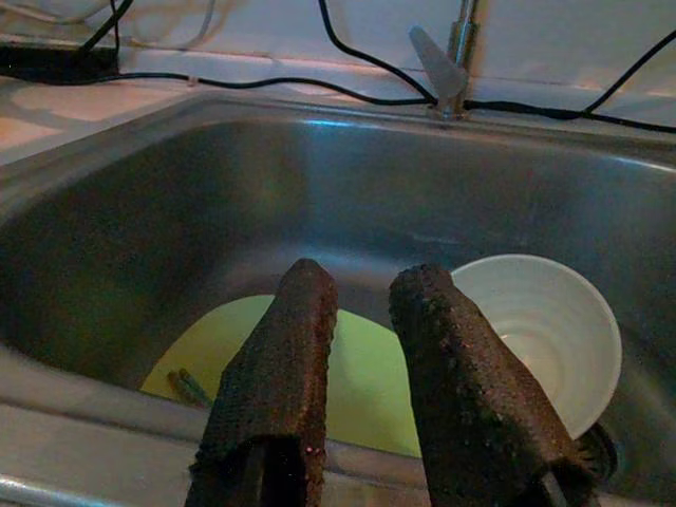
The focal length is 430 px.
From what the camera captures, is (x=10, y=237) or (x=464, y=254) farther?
(x=464, y=254)

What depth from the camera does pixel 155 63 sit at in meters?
0.52

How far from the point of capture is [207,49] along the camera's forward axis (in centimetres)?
50.9

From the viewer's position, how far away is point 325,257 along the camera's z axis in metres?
0.47

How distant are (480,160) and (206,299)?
301 mm

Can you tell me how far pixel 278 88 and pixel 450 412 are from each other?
0.49m

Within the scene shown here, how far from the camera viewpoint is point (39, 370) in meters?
0.12

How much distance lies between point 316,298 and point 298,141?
36.7 centimetres

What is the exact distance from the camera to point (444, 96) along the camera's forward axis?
420 mm

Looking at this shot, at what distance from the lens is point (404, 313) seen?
3.61 inches

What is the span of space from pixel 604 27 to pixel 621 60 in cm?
4.0

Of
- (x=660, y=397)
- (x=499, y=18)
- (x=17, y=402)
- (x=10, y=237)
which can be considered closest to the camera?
(x=17, y=402)

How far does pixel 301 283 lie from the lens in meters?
0.09

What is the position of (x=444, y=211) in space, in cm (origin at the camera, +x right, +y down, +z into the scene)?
(11.3, -3.6, 44.4)

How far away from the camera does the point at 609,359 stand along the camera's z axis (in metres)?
0.28

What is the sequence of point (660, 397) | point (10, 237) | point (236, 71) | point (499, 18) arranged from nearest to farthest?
1. point (10, 237)
2. point (660, 397)
3. point (499, 18)
4. point (236, 71)

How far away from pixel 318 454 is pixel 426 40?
1.323 feet

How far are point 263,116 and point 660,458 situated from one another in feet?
1.44

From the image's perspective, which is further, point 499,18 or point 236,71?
point 236,71

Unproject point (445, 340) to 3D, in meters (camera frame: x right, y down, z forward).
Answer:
(0.019, 0.016, 0.072)

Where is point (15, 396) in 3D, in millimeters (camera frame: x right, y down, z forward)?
(-84, 39, 109)

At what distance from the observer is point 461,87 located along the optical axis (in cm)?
40.6

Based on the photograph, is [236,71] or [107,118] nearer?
[107,118]
